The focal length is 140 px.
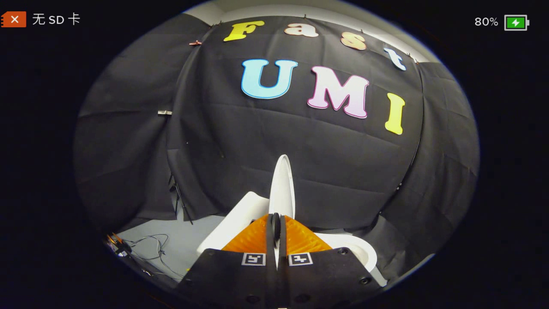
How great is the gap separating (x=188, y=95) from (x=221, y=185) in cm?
84.4

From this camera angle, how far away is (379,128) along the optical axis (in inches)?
28.03

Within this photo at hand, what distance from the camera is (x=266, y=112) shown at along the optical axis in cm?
78.6

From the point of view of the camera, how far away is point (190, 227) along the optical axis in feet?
3.288

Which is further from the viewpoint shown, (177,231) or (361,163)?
(177,231)

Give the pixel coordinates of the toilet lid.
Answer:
(281, 184)

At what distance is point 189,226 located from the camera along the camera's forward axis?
1004 mm

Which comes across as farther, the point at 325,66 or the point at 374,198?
the point at 374,198

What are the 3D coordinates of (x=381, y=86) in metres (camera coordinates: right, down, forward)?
(0.717, -0.559, 0.622)

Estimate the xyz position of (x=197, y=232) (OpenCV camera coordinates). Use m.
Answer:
(-0.797, 0.862, 0.980)

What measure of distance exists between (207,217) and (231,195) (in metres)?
0.569

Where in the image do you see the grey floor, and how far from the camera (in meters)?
(188, 233), 0.925 meters

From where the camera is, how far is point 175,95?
693 mm

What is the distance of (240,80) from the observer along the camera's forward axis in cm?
73.9

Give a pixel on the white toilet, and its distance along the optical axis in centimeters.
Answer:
(240, 221), 37.3 centimeters

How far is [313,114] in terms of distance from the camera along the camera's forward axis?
29.79 inches

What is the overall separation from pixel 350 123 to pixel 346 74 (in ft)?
1.260

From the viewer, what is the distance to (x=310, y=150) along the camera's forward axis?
2.692ft

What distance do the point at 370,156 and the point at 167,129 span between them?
1.458 metres

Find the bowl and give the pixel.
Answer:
(364, 258)
